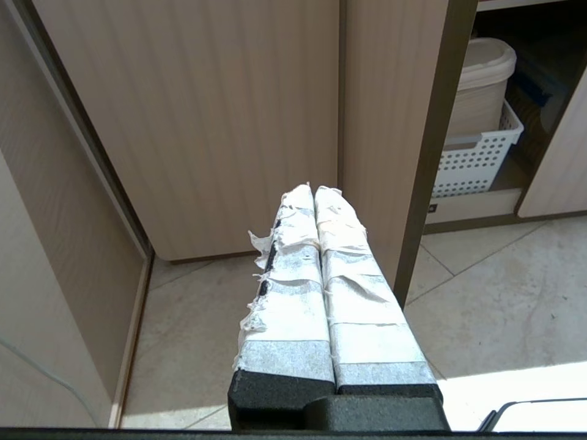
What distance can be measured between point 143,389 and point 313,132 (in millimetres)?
601

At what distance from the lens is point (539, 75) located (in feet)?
2.963

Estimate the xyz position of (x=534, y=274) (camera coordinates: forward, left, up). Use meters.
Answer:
(0.889, -0.530, -0.121)

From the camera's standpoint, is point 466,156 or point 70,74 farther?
point 466,156

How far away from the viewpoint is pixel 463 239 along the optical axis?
0.973 metres

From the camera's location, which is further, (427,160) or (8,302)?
(8,302)

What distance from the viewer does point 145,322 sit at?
87.2 cm

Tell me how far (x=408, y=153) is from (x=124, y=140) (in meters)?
0.579

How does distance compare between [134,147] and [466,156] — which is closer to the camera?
[134,147]

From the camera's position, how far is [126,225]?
872mm

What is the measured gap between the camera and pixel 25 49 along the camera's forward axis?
56.0cm

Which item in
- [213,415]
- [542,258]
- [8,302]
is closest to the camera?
[8,302]

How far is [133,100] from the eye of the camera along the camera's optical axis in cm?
65.5

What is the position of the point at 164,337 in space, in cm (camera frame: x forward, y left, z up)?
(84.5, 28.2, -25.5)

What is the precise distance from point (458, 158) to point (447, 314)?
32.8 centimetres

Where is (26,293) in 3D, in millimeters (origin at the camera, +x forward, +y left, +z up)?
(502, 350, -96)

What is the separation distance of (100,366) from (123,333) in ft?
0.387

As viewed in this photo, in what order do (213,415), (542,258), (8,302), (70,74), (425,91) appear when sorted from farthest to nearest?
(542,258)
(213,415)
(70,74)
(8,302)
(425,91)

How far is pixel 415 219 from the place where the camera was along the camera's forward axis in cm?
30.4

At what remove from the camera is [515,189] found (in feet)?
3.000

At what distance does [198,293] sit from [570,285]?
819mm

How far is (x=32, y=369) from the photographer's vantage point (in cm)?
49.5

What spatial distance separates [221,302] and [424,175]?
2.326 ft
